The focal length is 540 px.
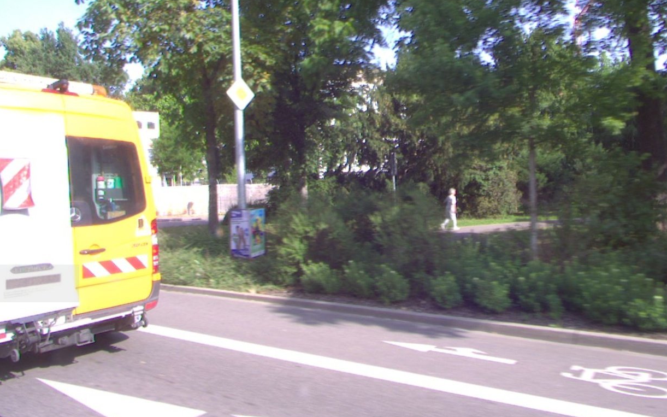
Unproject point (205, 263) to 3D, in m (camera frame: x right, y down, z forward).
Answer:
(-2.39, 0.99, 10.39)

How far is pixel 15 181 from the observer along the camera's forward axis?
4660 millimetres

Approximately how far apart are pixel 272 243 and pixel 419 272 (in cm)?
393

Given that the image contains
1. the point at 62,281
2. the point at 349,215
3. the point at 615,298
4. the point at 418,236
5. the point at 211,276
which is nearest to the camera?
the point at 62,281

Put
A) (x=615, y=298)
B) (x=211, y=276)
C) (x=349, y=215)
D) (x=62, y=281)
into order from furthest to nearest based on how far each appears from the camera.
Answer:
1. (x=349, y=215)
2. (x=211, y=276)
3. (x=615, y=298)
4. (x=62, y=281)

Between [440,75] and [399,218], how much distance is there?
217 cm

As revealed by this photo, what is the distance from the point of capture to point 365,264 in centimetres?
859

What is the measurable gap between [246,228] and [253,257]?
54cm

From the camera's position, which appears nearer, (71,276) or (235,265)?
(71,276)

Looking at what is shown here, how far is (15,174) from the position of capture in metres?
4.60

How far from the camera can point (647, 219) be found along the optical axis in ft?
27.0

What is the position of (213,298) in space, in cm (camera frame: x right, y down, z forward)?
(-189, 136, 878)

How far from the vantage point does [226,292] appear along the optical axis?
351 inches

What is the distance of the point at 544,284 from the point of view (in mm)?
6376

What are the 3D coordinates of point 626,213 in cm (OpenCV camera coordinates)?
(476, 8, 829)

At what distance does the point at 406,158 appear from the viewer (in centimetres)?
2854

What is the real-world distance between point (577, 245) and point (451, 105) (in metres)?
2.91

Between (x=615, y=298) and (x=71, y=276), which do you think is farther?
(x=615, y=298)

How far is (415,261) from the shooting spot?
7631mm

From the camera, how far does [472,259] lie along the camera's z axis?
8633mm

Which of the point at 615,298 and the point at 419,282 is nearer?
the point at 615,298

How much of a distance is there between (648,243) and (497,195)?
17.9 m

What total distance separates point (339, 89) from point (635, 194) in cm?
1461
